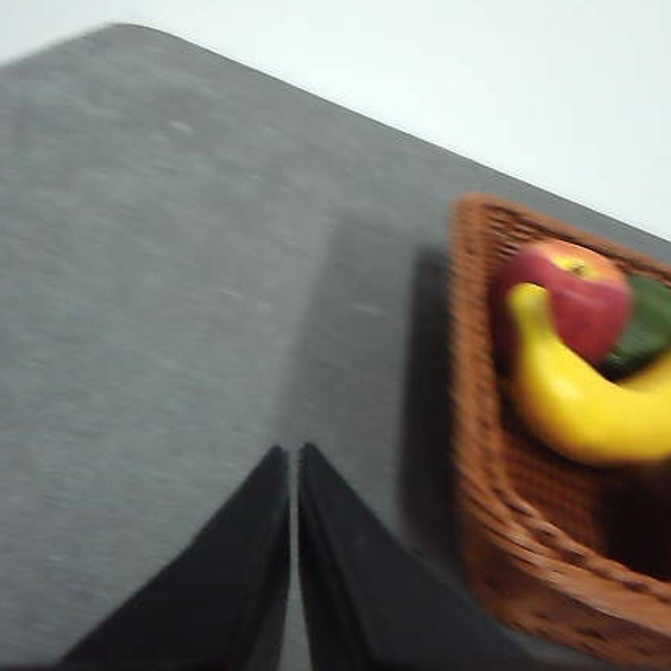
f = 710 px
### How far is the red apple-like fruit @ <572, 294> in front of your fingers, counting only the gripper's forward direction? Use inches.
9 inches.

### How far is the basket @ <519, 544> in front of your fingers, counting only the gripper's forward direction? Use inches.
3 inches.

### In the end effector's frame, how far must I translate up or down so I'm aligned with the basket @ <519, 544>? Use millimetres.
Down: 75 millimetres.

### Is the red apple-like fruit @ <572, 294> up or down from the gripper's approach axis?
Down.

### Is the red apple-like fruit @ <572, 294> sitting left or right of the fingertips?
Right.

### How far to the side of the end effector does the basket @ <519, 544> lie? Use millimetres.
Right: 66 millimetres.

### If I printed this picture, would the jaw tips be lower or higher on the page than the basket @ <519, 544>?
Higher.

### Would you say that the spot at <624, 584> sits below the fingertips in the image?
Yes.

